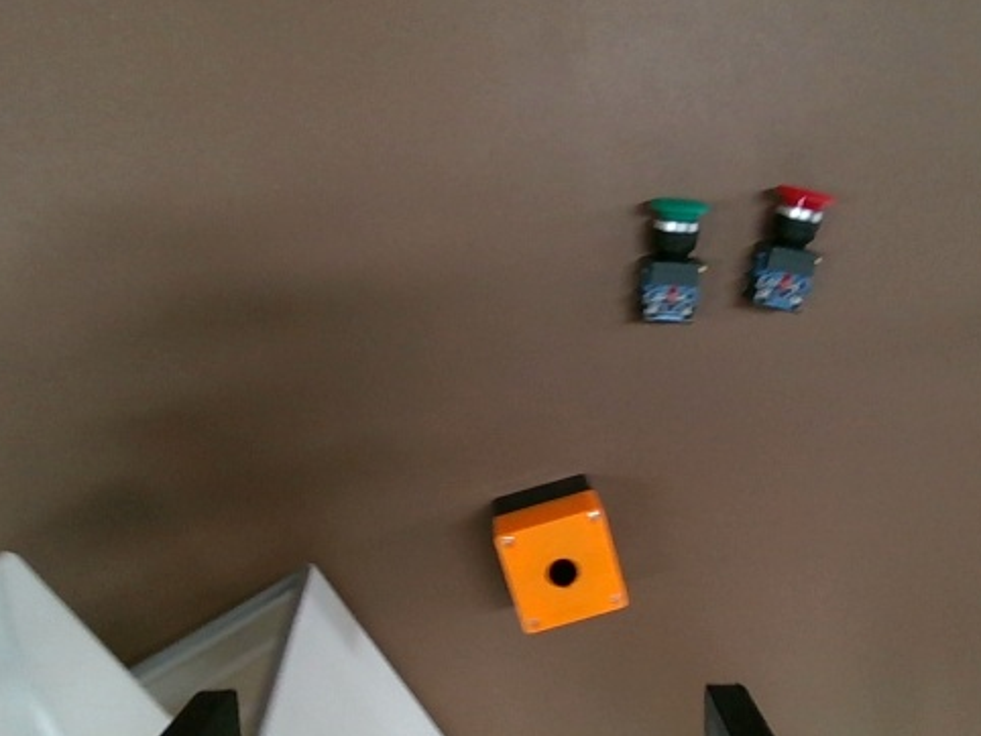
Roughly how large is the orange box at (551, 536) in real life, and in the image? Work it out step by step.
True span ~ 9.9 cm
Opposite edges: (538, 486), (575, 621)
Span in pixels = sqrt((575 - 538)**2 + (621 - 486)**2) = 140 px
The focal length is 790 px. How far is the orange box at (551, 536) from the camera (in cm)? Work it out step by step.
Distance from the camera = focal length * true span / span in pixels = 790 * 9.9 / 140 = 55.9 cm
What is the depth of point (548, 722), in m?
0.64
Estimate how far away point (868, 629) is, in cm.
63.9
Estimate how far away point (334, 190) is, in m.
0.50
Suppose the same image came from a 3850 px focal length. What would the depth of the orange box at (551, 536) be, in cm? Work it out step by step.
Distance from the camera = focal length * true span / span in pixels = 3850 * 9.9 / 140 = 272.2 cm
